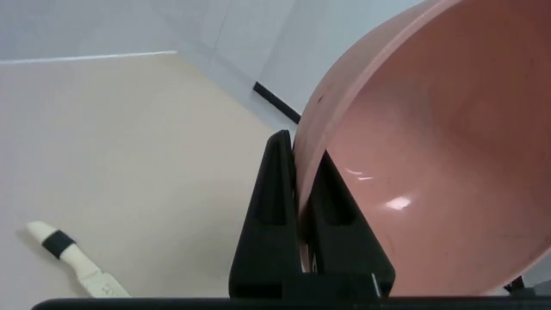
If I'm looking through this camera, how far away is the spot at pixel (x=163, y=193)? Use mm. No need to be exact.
450
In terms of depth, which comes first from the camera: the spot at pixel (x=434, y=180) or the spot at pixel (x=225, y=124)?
spot at pixel (x=434, y=180)
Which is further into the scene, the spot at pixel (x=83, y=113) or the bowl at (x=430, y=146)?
spot at pixel (x=83, y=113)
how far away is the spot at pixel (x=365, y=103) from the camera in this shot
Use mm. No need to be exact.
143
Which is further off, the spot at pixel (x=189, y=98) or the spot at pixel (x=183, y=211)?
spot at pixel (x=189, y=98)
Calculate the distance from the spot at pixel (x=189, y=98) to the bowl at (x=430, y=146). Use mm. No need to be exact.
610
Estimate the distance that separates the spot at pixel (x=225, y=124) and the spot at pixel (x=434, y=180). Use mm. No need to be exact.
552
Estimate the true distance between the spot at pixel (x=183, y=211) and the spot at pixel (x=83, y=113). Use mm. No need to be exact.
258
